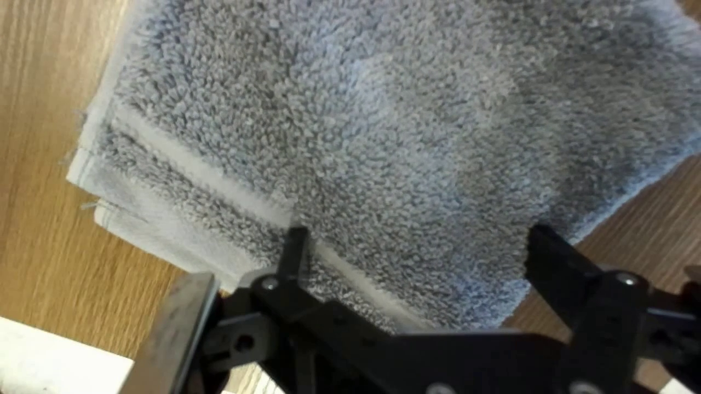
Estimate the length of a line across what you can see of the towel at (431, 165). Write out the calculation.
True size ≈ 22.7 cm
Endpoints: (70, 165), (674, 165)
Size in pixels = 674 - 70 = 604 px
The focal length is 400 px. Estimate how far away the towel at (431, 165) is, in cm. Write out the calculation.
Distance from the camera = focal length × true size / size in pixels = 400 × 22.7 / 604 = 15.0 cm
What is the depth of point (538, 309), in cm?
18.0
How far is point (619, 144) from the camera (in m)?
0.149
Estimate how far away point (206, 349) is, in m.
0.100
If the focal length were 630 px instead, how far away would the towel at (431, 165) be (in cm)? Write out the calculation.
Distance from the camera = focal length × true size / size in pixels = 630 × 22.7 / 604 = 23.7 cm
